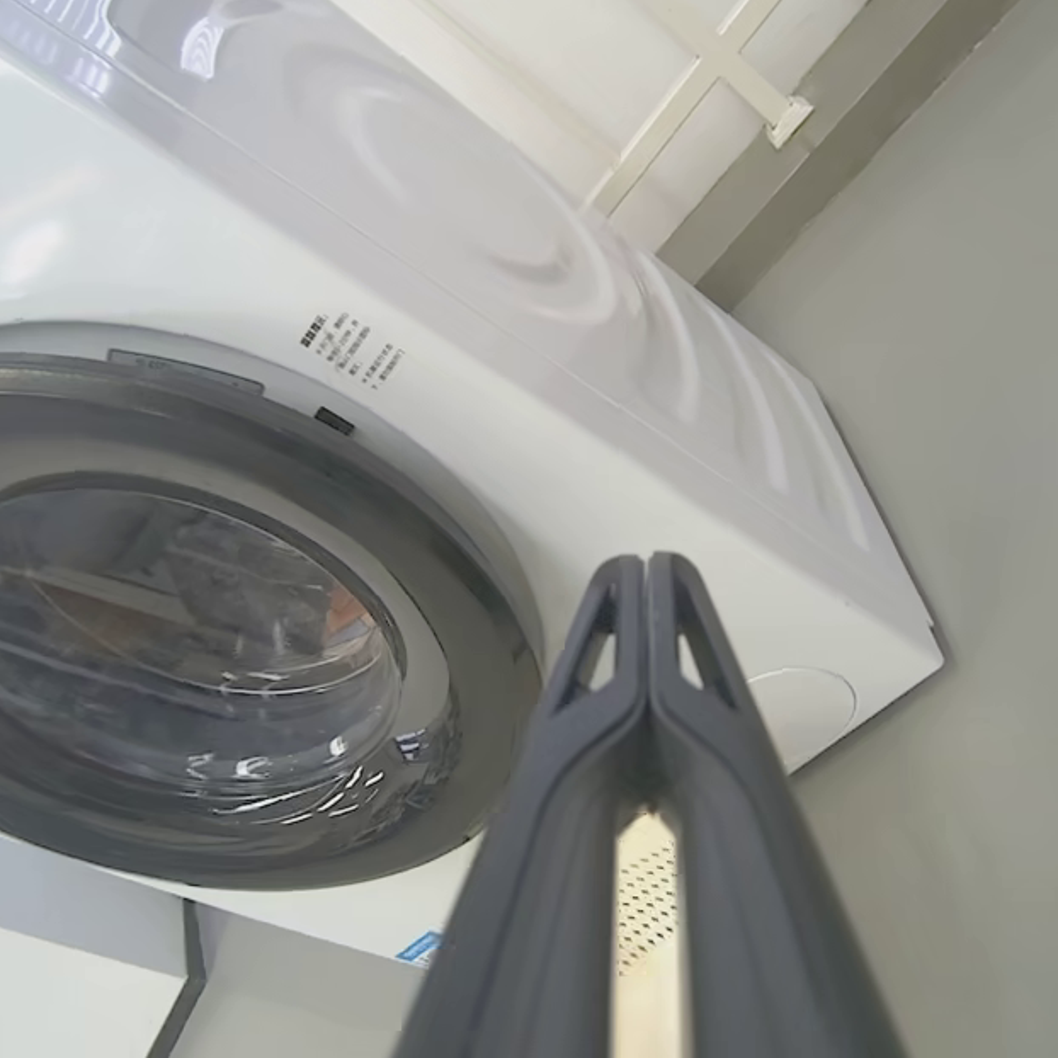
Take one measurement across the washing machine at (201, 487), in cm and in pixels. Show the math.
Physical size ≈ 60.2 cm
Edge pixels: (79, 858), (355, 25)
Apparent size = sqrt((355 - 79)^2 + (858 - 25)^2) = 878 px
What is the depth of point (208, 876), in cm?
58.3
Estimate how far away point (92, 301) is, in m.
0.380
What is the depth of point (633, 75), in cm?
104.3
